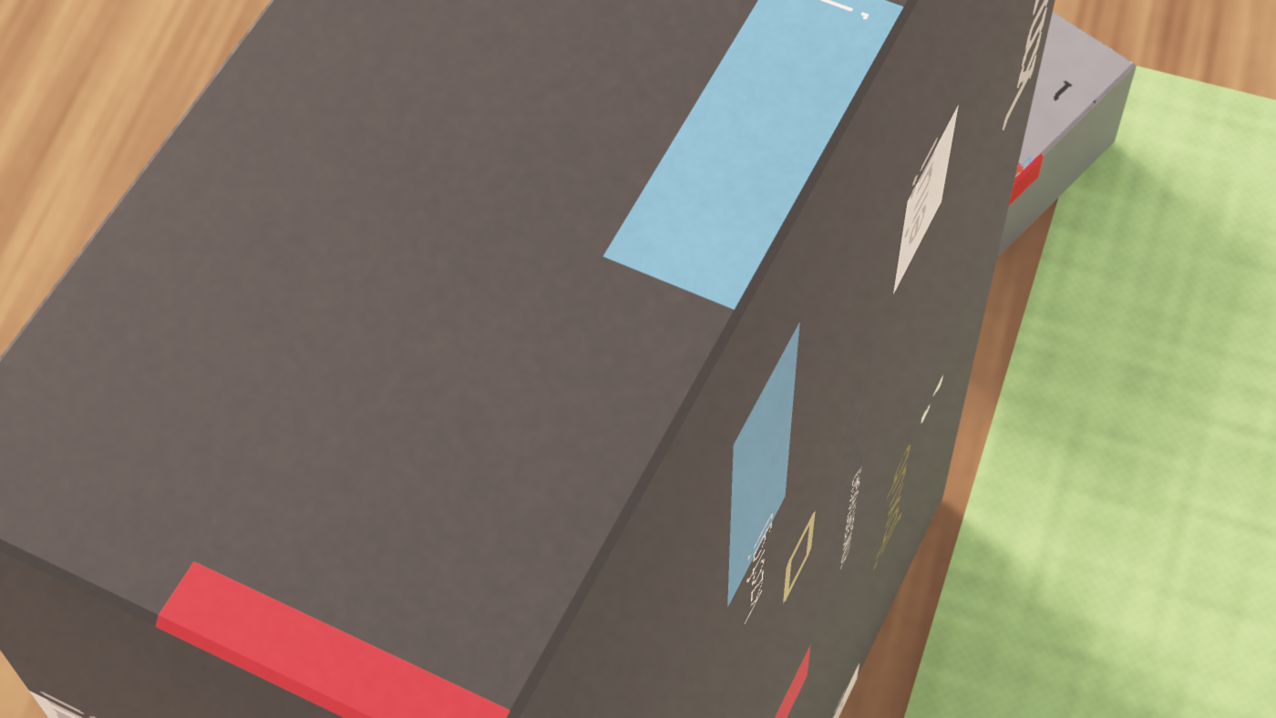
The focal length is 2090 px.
Prompt: whats closer to the camera the spot at pixel column 951, row 253 or the spot at pixel column 391, row 148
Response: The spot at pixel column 391, row 148.

Prompt: Guess how far the spot at pixel column 643, row 67 is from the lens. No need to be exact. Spell it out.
Response: Eight inches.

Prompt: Depth of the spot at pixel column 660, row 302 from the viewer? No need to be exact. Spell it out.
Response: Eight inches.

Prompt: Identify the one closer to the camera: the spot at pixel column 927, row 452 or the spot at pixel column 632, row 712.
Response: The spot at pixel column 632, row 712.

Prompt: Compute the depth of the spot at pixel column 594, row 97 in camera coordinates. No need to be exact. Spell it out.
Response: Eight inches.

Prompt: The spot at pixel column 594, row 97 is how far from the spot at pixel column 927, row 452? No need to be exact. Spell it out.
Response: Seven inches.

